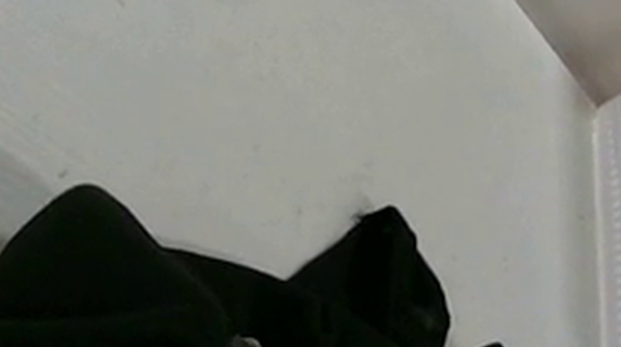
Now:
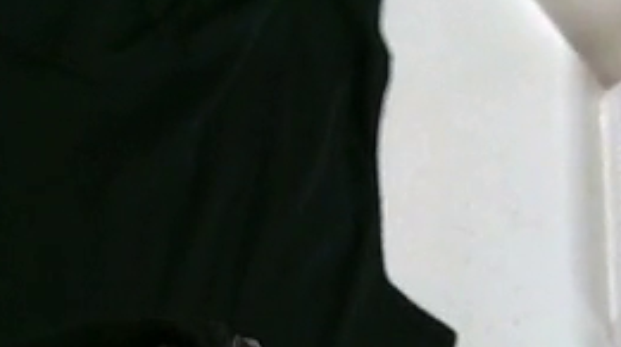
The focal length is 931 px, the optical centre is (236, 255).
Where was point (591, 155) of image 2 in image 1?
[582, 177]
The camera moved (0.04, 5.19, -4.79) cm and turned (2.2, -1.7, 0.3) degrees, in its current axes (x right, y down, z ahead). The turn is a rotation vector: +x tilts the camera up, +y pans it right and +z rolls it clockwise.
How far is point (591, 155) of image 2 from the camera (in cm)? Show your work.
In image 1: (582, 177)
Lens distortion: small
Without the rotation = (582, 177) rotated by (-2.2, 1.7, -0.3) degrees = (613, 210)
Parallax in y = 210 - 155 = 55 px
Pixels from centre = 210 - 255 = -45 px
Depth = (focal length × move down - pixels from centre × move ahead) / parallax = (931 × 5.19 - (-45) × (-4.79)) / 55 = (4831.89 - 215.55) / 55 = 4616.34 / 55 = 83.9 cm
